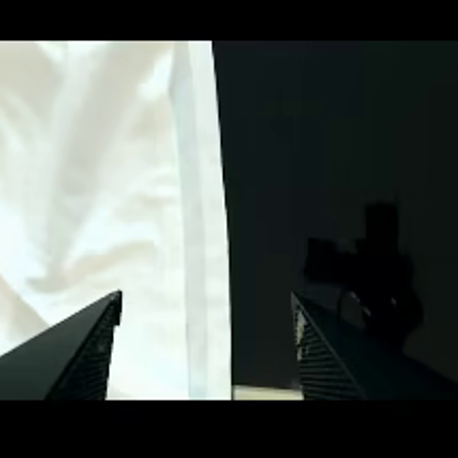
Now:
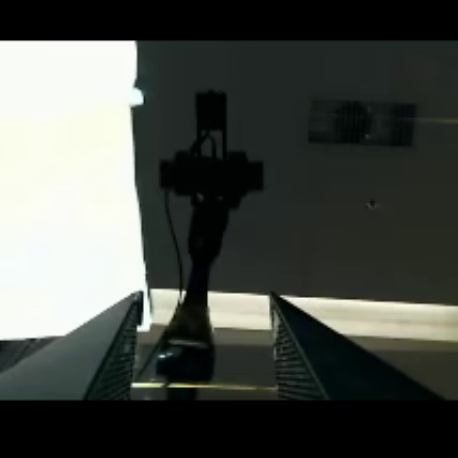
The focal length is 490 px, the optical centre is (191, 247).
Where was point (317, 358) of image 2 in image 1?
on the gripper
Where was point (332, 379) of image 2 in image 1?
on the gripper
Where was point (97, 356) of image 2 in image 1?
on the gripper
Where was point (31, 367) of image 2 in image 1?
on the gripper
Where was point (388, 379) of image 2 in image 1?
on the gripper
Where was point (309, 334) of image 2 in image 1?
on the gripper
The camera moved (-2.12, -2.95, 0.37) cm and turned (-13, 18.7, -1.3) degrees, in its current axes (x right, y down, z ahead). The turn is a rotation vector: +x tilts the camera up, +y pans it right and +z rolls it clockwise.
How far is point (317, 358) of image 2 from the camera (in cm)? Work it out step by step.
In image 1: it moves with the camera, so can't triangulate
Depth by eye ≈ 11.8 cm
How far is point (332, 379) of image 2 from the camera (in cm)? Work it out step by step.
In image 1: it moves with the camera, so can't triangulate
Depth by eye ≈ 10.9 cm
